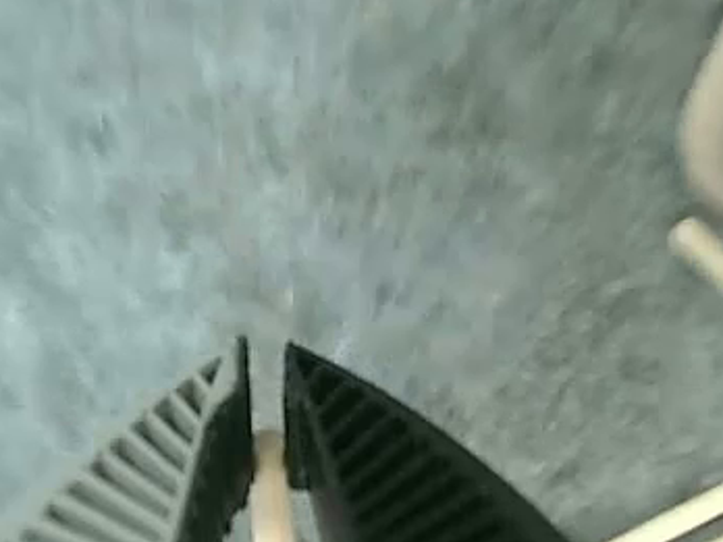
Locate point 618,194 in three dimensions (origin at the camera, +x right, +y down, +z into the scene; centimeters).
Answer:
(5.1, -1.5, 18.5)

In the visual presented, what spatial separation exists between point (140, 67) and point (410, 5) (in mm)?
51

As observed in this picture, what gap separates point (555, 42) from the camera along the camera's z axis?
175 mm

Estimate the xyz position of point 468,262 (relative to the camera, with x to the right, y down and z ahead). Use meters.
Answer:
(0.022, -0.002, 0.189)

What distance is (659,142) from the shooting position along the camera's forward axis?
182 millimetres

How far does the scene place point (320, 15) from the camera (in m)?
0.171

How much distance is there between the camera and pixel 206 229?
183mm

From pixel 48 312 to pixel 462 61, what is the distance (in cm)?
9.4

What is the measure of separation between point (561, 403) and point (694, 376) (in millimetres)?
29

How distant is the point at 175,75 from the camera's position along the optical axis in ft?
0.567

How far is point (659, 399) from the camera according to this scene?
0.656 feet

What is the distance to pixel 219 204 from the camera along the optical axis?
0.181 m

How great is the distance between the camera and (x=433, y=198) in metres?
0.184

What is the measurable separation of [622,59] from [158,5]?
0.283 ft

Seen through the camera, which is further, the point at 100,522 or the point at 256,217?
the point at 256,217

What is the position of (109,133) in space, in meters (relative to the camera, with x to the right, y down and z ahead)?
(-0.047, -0.026, 0.175)

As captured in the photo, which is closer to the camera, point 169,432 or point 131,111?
point 169,432

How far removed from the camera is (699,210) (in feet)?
0.615

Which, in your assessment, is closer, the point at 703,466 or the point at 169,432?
the point at 169,432

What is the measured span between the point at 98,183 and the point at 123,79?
0.067ft
